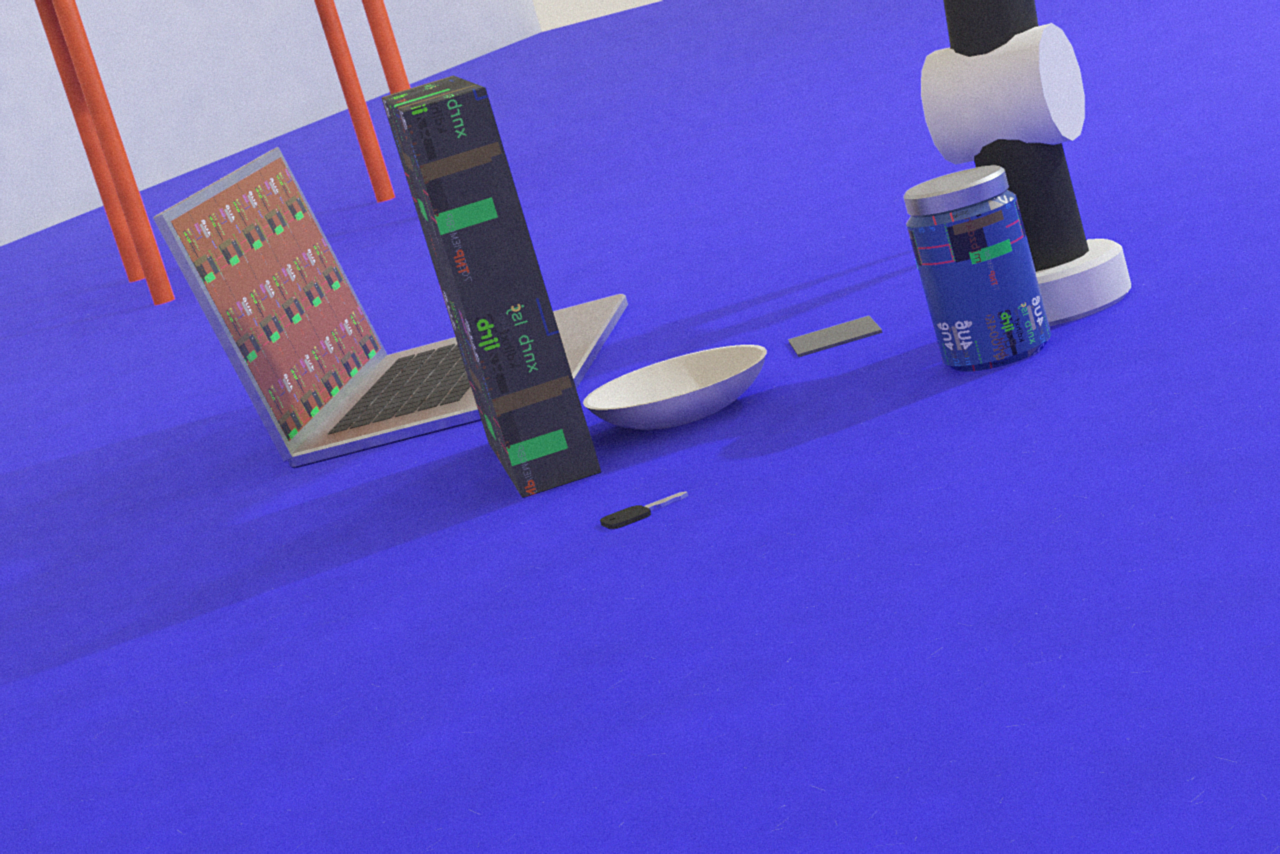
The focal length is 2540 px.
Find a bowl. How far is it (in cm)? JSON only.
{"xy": [676, 383], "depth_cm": 181.7}
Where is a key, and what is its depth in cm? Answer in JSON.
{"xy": [636, 512], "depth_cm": 153.1}
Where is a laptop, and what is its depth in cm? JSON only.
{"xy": [322, 325], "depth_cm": 217.5}
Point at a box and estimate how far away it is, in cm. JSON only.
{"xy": [491, 282], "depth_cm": 163.7}
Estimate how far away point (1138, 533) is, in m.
1.227
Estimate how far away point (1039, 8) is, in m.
3.722
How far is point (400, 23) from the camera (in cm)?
628.7
